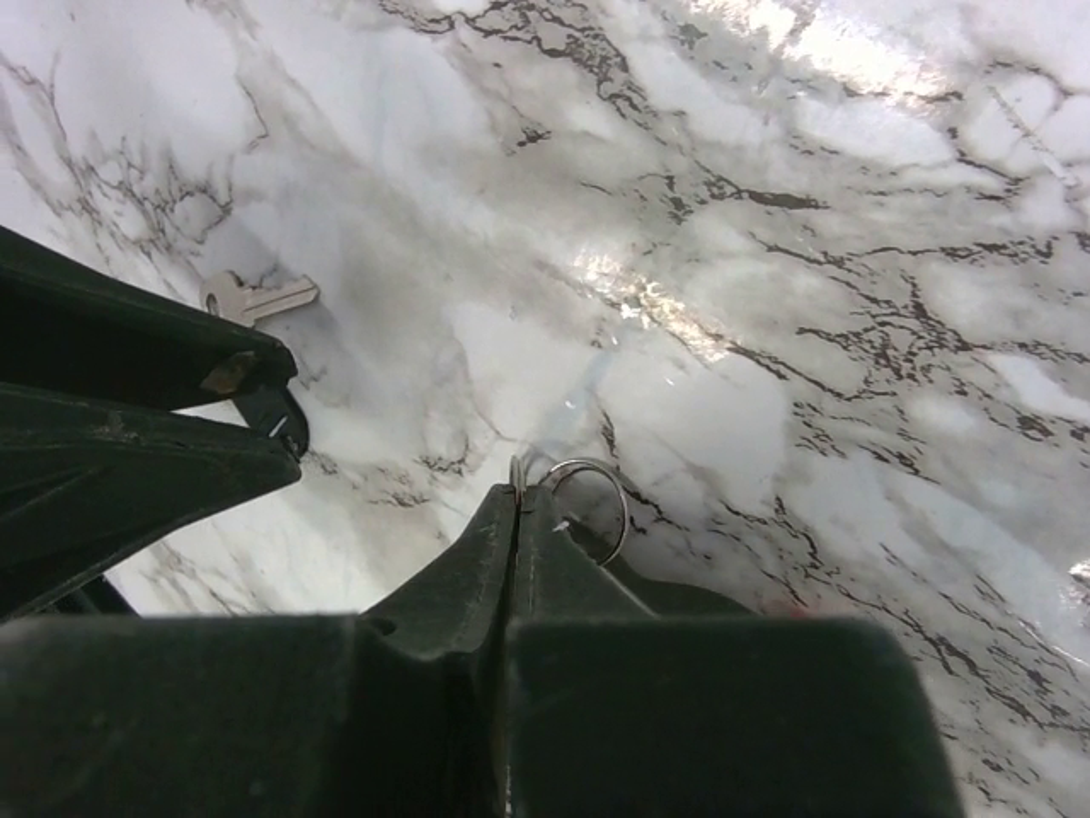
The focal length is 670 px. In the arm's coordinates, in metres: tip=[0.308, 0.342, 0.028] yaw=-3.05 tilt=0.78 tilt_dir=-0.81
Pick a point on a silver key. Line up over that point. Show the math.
Silver key: at (229, 299)
Spot straight below the gripper: (551, 482)
Error right in the image ≈ -0.112 m
Error up in the image ≈ 0.038 m
Image right, in the arm's axes = (cos(yaw), sin(yaw)) = (cos(-3.05), sin(-3.05)) = (-0.996, -0.091)
Image up, in the arm's axes = (-sin(yaw), cos(yaw)) = (0.091, -0.996)
Move = error right * image right + error up * image up = -0.112 * (-0.996, -0.091) + 0.038 * (0.091, -0.996) = (0.115, -0.028) m
Target = tip + move = (0.308, 0.342) + (0.115, -0.028) = (0.423, 0.314) m
Distance to move = sqrt(0.115^2 + (-0.028)^2) = 0.118 m
Lined up before moving (within 0.02 m)? 0.118 >= 0.02, so no
